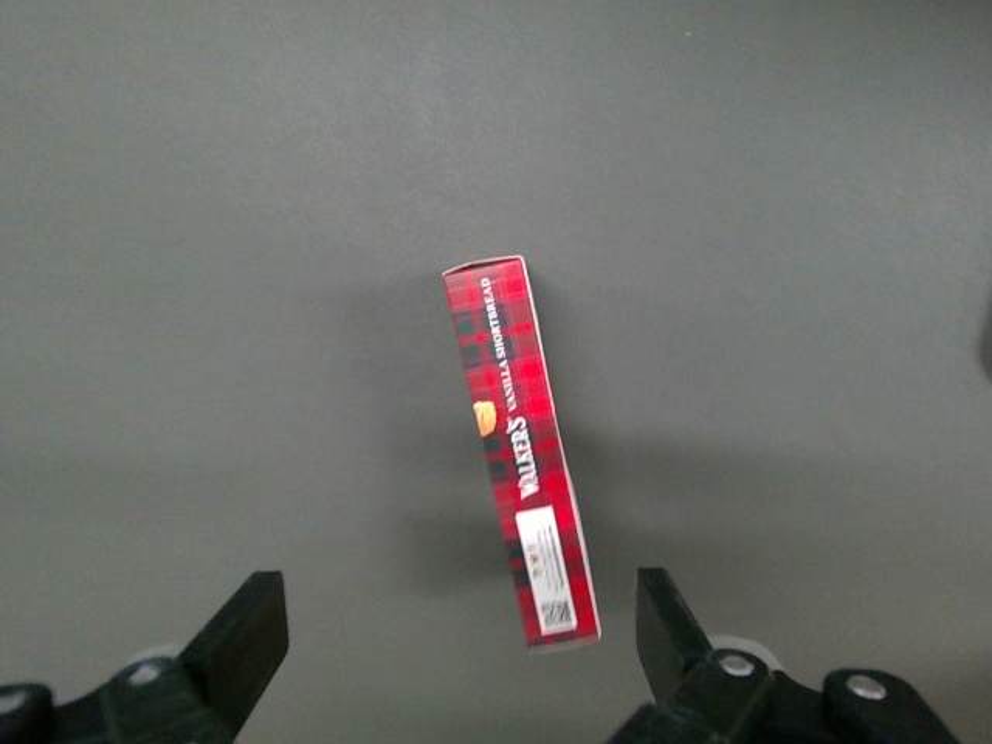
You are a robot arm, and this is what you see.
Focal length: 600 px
A ruler laid along the red cookie box would read about 212 millimeters.
The red cookie box is roughly 39 millimeters across.
In this image, the depth of the red cookie box is roughly 312 millimeters.
